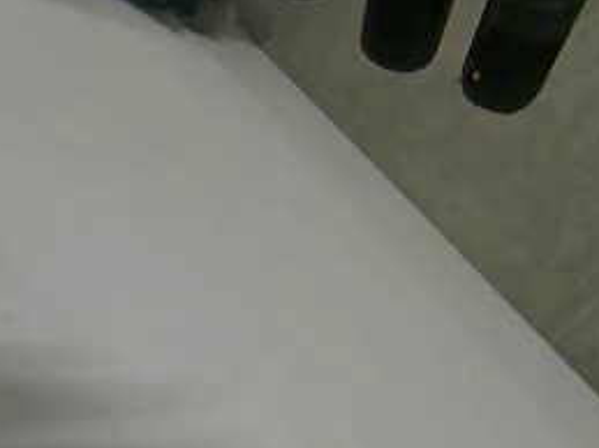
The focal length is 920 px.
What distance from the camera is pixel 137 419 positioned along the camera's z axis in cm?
27.3

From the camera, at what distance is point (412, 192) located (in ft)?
2.721

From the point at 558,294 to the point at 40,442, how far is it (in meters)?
0.588

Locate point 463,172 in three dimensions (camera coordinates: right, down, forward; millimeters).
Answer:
(133, -41, 809)

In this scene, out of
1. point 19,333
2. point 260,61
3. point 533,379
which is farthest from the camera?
point 260,61

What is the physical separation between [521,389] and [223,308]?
10.71 inches

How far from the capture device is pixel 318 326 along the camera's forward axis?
430 mm

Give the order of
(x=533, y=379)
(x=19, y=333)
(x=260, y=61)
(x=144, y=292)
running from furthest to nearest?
(x=260, y=61) → (x=533, y=379) → (x=144, y=292) → (x=19, y=333)

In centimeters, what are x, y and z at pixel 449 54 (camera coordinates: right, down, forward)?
(12.3, -14.2, 82.9)

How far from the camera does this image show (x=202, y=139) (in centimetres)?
53.8

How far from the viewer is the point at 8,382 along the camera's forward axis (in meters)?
0.244

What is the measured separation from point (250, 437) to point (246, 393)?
25 millimetres

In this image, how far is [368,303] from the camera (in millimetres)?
509

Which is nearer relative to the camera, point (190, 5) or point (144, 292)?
point (144, 292)

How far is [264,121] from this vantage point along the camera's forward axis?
2.245 ft

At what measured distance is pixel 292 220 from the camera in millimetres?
535

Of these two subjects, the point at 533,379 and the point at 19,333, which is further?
the point at 533,379

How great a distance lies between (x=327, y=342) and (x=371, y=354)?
0.035 m

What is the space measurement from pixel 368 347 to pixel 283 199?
0.128m

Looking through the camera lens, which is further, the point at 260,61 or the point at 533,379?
the point at 260,61

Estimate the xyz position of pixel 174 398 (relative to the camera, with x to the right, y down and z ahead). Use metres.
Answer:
(-0.041, 0.058, 0.296)

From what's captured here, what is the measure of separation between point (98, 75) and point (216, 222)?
12.2cm

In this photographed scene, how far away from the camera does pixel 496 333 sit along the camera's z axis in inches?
25.80
